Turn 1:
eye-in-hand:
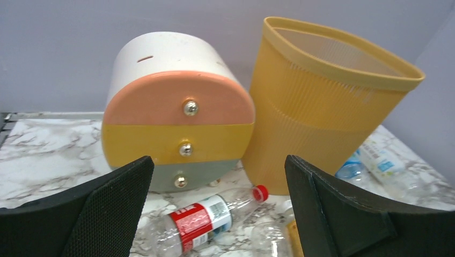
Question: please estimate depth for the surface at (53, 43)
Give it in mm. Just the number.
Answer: 464

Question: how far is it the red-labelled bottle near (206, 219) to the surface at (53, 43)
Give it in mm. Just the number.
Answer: 462

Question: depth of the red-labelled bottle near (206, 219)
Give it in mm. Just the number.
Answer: 354

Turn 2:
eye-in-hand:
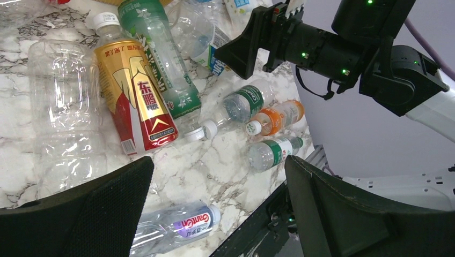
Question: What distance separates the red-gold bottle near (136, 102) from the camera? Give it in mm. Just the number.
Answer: 282

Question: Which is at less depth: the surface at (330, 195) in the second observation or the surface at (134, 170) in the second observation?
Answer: surface at (330, 195) in the second observation

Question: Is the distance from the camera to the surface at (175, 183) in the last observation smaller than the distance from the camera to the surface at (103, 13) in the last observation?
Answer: No

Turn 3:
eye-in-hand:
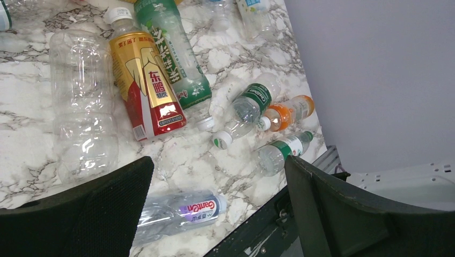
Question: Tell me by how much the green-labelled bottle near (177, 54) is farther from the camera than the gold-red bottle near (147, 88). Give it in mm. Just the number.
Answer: 48

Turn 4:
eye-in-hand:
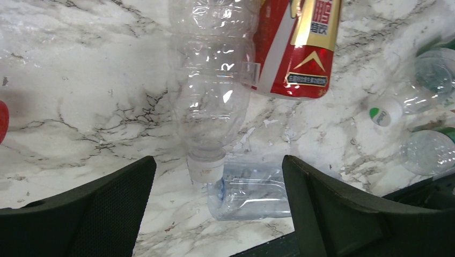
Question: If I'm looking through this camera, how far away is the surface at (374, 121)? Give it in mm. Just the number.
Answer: 284

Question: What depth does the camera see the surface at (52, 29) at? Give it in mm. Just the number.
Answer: 158

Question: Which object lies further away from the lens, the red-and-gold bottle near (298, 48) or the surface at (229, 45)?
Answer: surface at (229, 45)

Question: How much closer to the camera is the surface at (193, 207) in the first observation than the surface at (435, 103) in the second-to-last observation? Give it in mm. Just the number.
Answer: 245

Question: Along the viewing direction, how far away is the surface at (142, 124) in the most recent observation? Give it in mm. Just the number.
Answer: 203

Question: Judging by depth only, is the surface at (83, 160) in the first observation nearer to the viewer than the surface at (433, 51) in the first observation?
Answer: Yes

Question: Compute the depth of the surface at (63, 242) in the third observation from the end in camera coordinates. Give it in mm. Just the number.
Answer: 68

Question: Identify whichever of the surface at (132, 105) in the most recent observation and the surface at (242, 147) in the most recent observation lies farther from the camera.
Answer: surface at (242, 147) in the most recent observation

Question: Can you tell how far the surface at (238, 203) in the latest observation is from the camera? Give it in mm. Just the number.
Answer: 216

